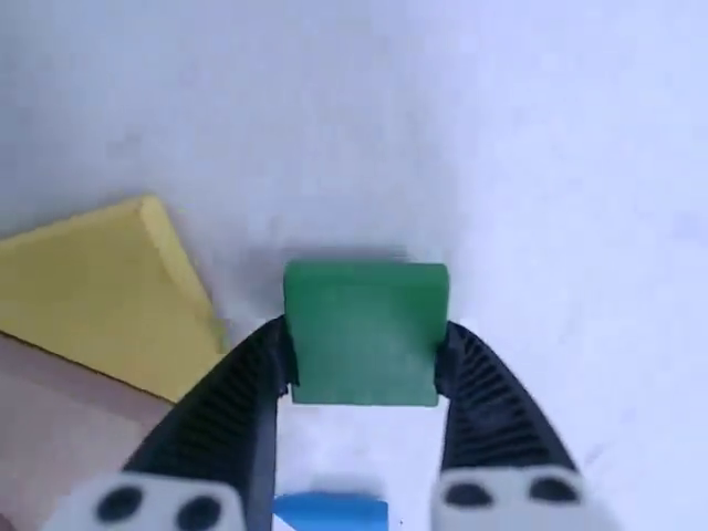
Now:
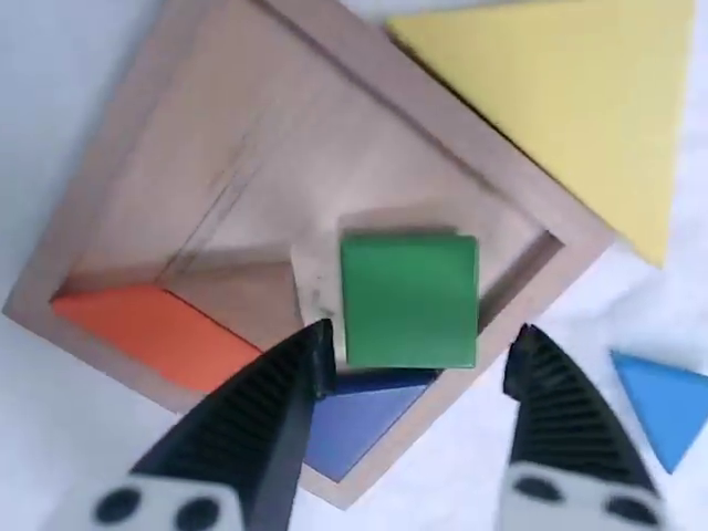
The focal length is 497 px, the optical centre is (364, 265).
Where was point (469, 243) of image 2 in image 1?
moved
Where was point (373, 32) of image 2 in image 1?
out of view
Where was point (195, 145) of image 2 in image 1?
out of view
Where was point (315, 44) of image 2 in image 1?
out of view
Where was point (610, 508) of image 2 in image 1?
on the gripper
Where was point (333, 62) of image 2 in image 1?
out of view
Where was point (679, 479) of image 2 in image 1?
out of view
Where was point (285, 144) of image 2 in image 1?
out of view
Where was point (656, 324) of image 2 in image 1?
[307, 465]
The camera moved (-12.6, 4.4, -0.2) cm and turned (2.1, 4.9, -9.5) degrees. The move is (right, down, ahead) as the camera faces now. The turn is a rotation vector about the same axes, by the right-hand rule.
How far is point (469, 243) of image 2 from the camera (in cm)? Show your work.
In image 1: it moved, so can't triangulate
Depth ≈ 12.6 cm
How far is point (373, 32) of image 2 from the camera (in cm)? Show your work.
In image 1: out of view, so can't triangulate
Depth ≈ 11.3 cm
